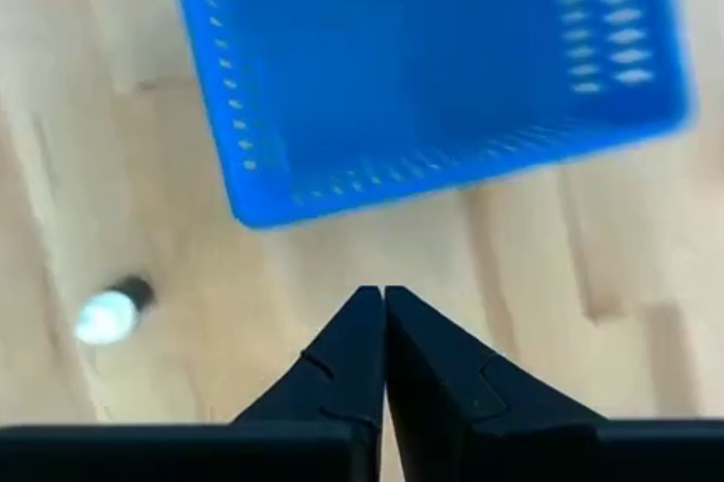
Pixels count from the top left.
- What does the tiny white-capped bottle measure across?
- ~19 mm
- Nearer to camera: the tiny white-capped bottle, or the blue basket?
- the tiny white-capped bottle
